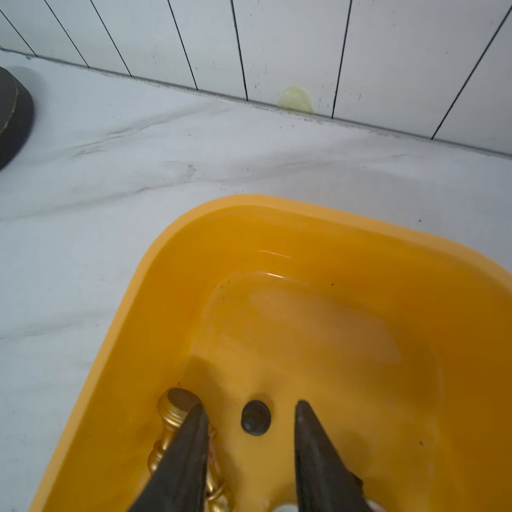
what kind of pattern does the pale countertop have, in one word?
marbled
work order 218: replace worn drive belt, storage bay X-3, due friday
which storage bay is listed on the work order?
bay X-3
Depth reading at the spot near (255, 417)?
The distance between the lens and the spot near (255, 417) is 5.9 inches.
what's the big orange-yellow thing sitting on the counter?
it's a plastic tub with rounded corners.
How much farther forward along the gripper's pointing direction is the storage box near (337, 235) than the fingertips?
Measured along the approach axis, the fingertips are short of the storage box near (337, 235) by 2.2 inches.
Given the wrist camera frame, should the end effector be moved up or down to point directly at the storage box near (337, 235)?
To point straight at the storage box near (337, 235), the robot's hand shifts in its camera picture up.
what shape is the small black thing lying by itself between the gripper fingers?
round, like a disc
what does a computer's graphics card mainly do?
renders images for the display
